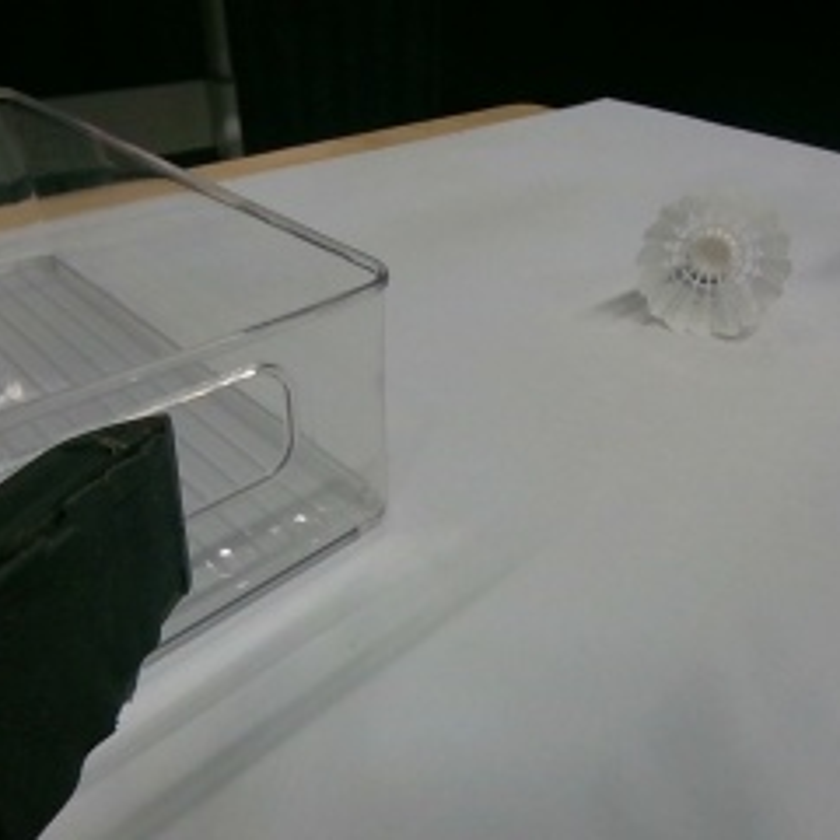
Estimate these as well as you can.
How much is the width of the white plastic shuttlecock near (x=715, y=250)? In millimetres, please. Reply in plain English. Edge to edge, the white plastic shuttlecock near (x=715, y=250) spans 63 millimetres.
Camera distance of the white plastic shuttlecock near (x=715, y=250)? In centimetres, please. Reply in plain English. Seen from the camera, the white plastic shuttlecock near (x=715, y=250) lies at a depth of 33.2 centimetres.
